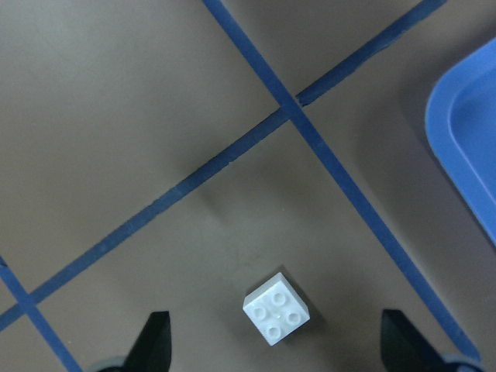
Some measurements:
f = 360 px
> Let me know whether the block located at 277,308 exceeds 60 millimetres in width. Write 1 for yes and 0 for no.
0
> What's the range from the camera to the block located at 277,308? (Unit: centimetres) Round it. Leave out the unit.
23
